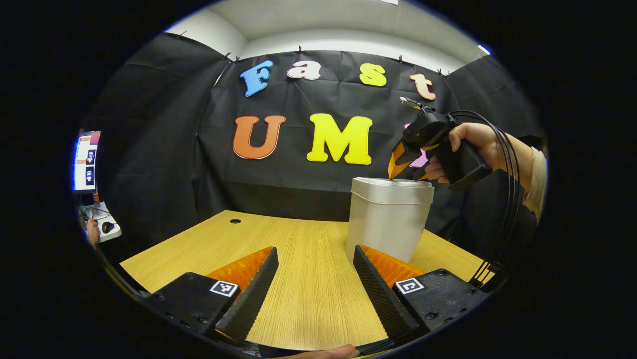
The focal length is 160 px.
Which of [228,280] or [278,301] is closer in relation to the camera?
[228,280]

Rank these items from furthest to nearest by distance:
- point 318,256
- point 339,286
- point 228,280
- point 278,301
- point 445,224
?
point 445,224
point 318,256
point 339,286
point 278,301
point 228,280

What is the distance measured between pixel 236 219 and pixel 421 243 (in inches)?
32.87

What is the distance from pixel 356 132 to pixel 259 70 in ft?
2.697

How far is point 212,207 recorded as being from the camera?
2.663ft

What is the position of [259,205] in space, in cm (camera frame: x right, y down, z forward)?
(-29.7, 12.6, 79.3)

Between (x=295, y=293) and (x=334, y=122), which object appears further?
(x=334, y=122)

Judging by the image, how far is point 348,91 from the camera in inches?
31.66

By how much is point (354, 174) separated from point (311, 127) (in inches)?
14.23

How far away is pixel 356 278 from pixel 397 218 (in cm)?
20.2

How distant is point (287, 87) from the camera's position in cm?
78.4

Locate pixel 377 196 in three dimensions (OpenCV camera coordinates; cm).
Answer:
(12.7, 2.9, 31.0)

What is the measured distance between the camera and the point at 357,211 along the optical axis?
0.396 m

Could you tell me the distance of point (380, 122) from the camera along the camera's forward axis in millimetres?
831

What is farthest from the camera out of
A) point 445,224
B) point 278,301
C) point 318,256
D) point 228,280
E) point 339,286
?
point 445,224

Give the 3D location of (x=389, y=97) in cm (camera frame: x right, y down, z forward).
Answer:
(49.1, -64.9, 83.2)

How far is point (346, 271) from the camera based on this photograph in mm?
359

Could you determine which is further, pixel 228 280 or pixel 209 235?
pixel 209 235

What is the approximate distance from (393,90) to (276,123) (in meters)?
0.829

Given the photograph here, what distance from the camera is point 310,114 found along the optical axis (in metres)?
0.799

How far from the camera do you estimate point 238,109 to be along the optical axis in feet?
2.548

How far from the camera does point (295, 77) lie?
78.1 centimetres

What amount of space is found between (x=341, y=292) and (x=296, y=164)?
670 millimetres
